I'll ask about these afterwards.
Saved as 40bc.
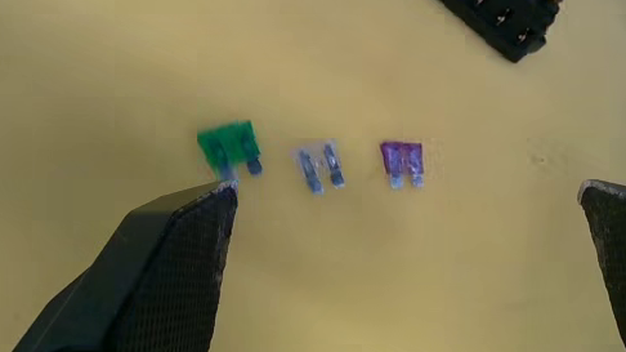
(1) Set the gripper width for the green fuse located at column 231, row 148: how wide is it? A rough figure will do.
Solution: 17 millimeters
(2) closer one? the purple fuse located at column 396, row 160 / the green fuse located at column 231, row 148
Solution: the green fuse
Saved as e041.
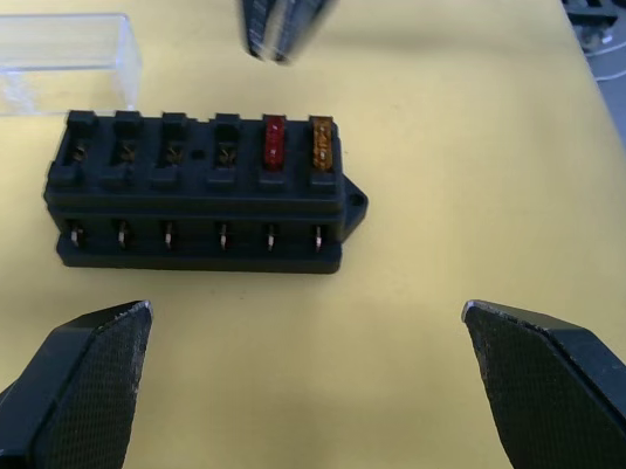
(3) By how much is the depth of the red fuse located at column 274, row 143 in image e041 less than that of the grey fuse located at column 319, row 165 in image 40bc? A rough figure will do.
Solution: 46 millimeters
